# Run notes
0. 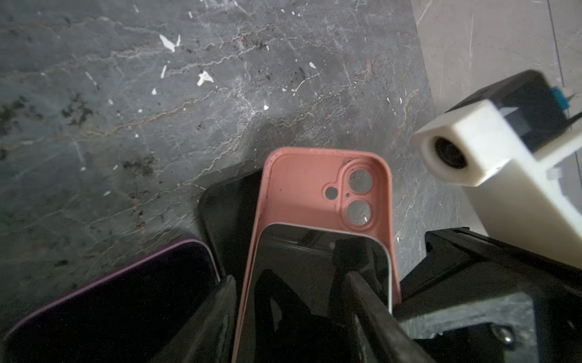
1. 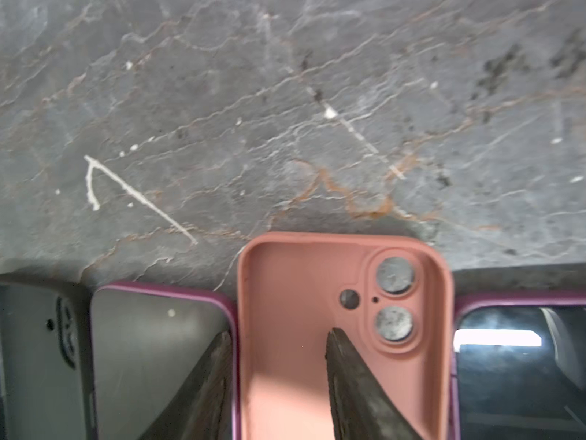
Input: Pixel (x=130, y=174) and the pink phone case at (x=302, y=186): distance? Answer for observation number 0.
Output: approximately 8.8 centimeters
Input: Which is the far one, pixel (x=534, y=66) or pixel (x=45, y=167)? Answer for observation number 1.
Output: pixel (x=45, y=167)
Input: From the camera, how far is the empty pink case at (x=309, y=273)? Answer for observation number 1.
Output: approximately 9.9 centimeters
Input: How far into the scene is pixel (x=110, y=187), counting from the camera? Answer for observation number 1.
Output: approximately 11.4 centimeters
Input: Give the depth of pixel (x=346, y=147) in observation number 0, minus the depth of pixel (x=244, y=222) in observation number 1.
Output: 11.3 centimeters
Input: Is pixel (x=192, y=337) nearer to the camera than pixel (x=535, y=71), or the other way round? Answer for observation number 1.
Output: pixel (x=535, y=71)
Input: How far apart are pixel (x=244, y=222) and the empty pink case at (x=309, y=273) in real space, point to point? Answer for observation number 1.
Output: approximately 3.4 centimeters
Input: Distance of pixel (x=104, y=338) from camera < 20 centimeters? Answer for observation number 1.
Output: yes
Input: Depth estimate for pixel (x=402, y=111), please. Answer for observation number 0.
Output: approximately 33.3 centimeters
